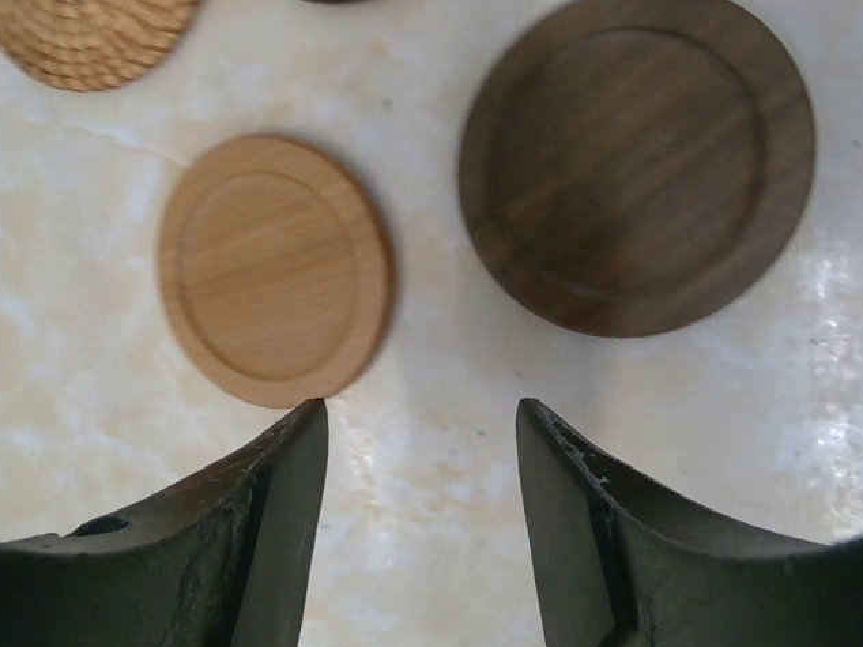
Which side of the tan round wooden coaster seen at (x=274, y=271) do I nudge, right or left, so it ends up farther from the middle of the image?
A: right
B: left
A
If a hook dragged the tan round wooden coaster seen at (x=274, y=271) horizontally until it reached the nearer side edge of the picture, would it move right or left?
A: left
B: right
A
If this photo were placed immediately to the right of another photo, would the dark-brown round wooden coaster seen at (x=636, y=162) be closer to the join than to this photo's outer edge?
A: yes
B: no
B
